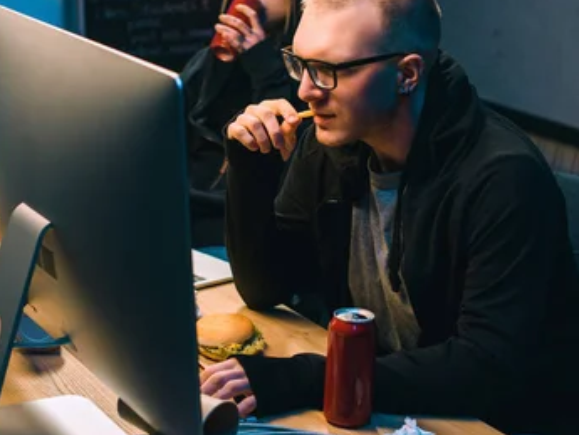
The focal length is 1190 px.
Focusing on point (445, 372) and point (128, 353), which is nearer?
point (128, 353)

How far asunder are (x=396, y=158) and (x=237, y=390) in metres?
0.52

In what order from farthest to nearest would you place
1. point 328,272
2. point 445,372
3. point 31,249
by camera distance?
1. point 328,272
2. point 445,372
3. point 31,249

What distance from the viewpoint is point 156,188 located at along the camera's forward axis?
1135 mm

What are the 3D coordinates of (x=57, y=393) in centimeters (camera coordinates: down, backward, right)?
(23, -158, -31)

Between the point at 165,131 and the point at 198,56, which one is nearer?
the point at 165,131

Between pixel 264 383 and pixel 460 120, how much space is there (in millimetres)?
519

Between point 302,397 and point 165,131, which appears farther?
point 302,397

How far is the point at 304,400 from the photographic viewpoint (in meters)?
1.55

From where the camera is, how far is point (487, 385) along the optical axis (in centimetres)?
160

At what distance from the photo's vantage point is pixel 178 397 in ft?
3.95

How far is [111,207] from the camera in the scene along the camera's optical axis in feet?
3.96

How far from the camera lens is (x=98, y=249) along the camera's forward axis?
1248 mm

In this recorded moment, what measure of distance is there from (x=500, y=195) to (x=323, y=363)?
353 mm

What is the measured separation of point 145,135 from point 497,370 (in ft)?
2.27

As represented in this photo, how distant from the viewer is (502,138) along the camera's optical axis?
176 centimetres

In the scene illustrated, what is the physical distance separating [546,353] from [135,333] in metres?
0.76

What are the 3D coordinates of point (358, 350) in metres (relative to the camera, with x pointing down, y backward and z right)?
(0.16, -1.49, 0.08)

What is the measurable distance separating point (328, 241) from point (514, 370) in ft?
1.53

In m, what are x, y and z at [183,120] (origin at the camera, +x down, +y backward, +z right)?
(-0.09, -1.10, -0.10)

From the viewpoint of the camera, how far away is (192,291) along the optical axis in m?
1.14

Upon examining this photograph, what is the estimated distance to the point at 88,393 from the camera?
1.59 metres

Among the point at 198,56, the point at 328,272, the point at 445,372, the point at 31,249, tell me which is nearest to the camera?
the point at 31,249
